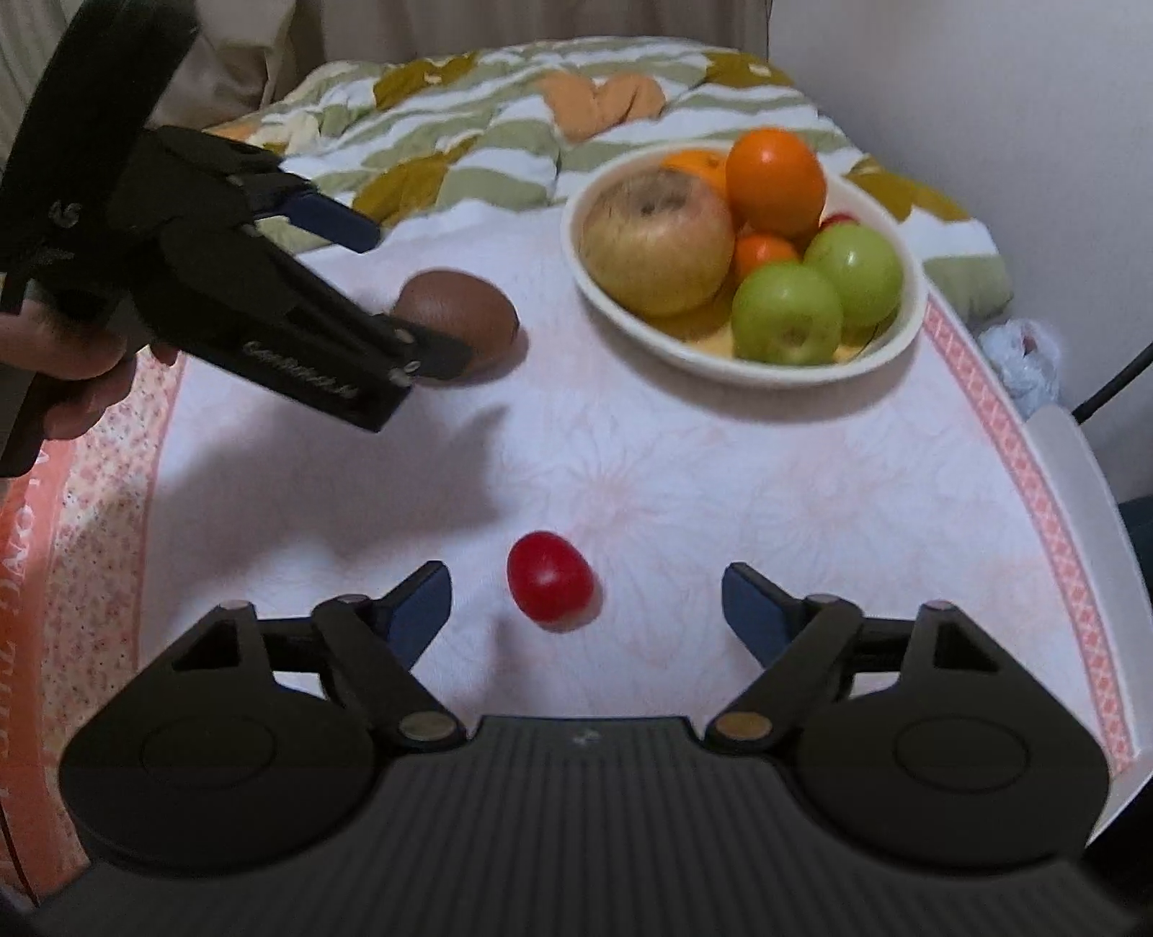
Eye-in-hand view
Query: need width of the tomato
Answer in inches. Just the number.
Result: 1.1
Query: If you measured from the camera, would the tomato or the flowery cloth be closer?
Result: tomato
